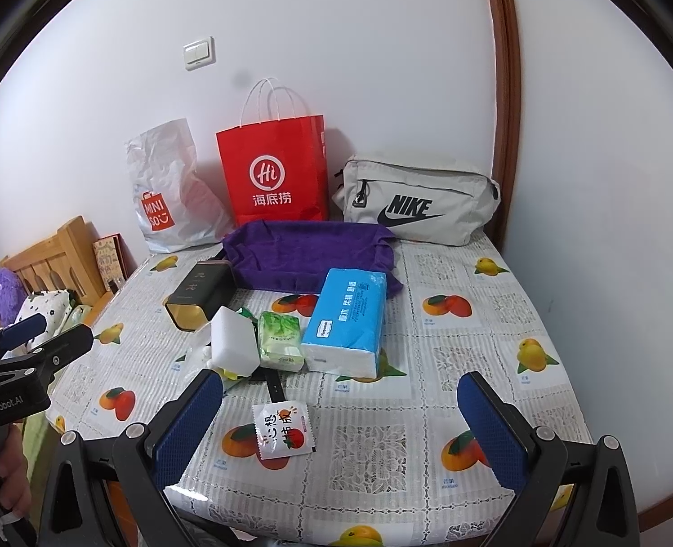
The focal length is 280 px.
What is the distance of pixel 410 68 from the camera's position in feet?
1.784

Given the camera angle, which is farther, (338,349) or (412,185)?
(412,185)

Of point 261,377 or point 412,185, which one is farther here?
point 412,185

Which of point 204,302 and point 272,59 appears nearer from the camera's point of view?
point 204,302

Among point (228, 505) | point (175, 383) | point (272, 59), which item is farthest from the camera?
point (272, 59)

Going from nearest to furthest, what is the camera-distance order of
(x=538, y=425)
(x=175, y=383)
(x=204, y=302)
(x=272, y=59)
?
(x=538, y=425)
(x=175, y=383)
(x=204, y=302)
(x=272, y=59)

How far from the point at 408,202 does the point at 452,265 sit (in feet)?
0.534

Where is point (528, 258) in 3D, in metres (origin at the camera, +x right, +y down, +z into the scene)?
(0.498, -0.048, 0.598)

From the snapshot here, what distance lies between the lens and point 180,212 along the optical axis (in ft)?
1.841

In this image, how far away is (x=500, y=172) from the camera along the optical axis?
642 mm

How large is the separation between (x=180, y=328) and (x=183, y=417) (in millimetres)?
406

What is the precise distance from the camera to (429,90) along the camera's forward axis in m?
0.572

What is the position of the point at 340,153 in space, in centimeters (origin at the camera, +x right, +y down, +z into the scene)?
(0.9, -31.7, 68.3)

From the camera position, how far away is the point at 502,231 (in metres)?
0.712

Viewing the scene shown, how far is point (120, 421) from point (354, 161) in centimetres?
67.7

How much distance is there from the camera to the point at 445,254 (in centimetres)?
55.6

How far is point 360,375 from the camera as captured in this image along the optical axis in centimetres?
32.7

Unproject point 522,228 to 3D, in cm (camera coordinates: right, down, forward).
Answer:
(49.7, -13.0, 61.7)

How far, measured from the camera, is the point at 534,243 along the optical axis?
56.9 cm

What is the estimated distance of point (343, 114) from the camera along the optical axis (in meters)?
0.624

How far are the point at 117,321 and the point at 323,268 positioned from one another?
1.483 feet

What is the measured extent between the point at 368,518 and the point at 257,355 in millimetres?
218

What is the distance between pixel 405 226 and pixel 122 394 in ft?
2.049
